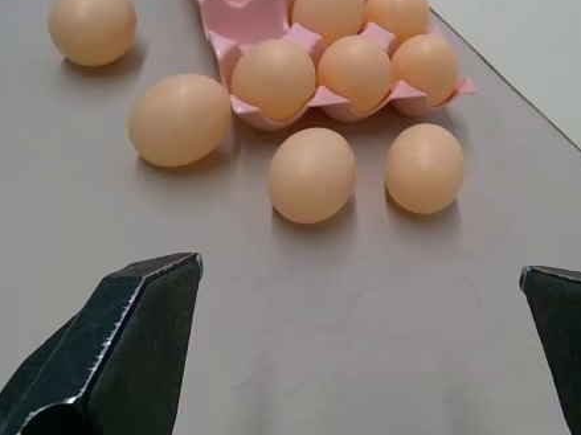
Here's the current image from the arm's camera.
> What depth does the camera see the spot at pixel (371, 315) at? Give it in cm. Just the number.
21.6
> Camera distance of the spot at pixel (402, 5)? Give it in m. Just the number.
0.304
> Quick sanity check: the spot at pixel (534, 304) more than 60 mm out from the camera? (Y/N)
Y
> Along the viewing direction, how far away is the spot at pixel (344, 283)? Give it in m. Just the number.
0.224
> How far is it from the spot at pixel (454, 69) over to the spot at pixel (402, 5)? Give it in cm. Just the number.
5.5
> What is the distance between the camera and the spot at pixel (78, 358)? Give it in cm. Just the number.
6.2
